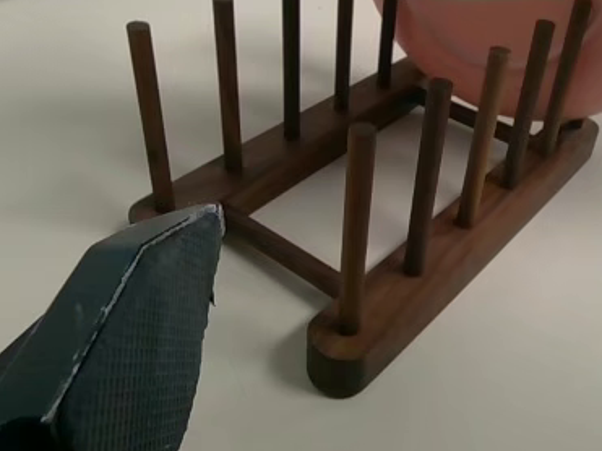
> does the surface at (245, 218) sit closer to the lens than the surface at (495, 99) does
No.
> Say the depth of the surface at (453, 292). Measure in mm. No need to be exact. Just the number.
242
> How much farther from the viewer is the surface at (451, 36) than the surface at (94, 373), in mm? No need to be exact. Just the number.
257
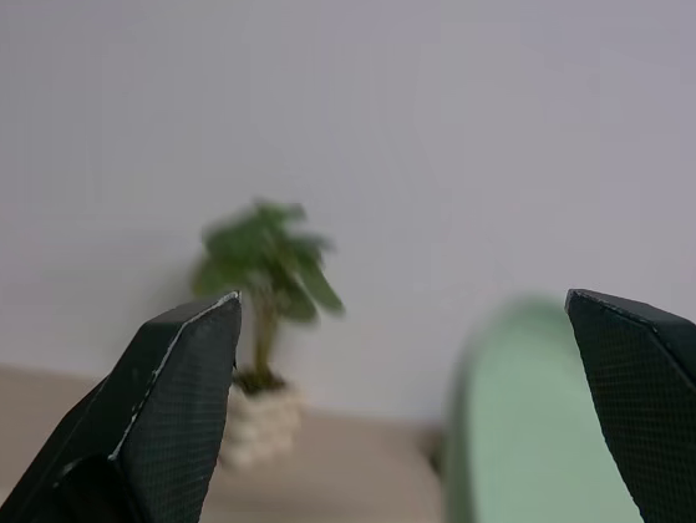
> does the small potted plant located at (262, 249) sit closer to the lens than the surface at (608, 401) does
No.
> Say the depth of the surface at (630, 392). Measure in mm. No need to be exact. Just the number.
79
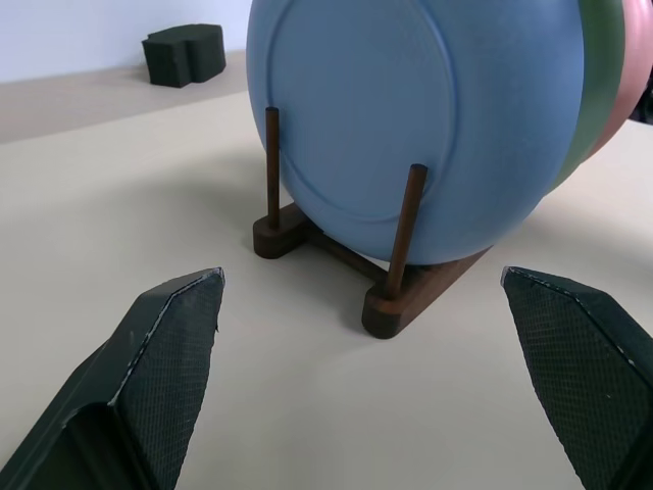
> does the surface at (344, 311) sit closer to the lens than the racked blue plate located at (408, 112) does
No.
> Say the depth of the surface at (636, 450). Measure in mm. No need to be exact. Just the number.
60
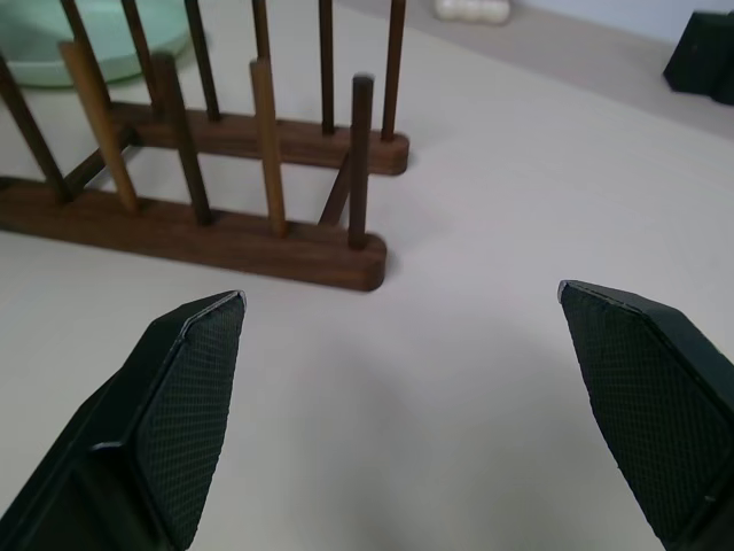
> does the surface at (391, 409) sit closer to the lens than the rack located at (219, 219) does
Yes.
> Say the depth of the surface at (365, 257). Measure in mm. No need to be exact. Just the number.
202
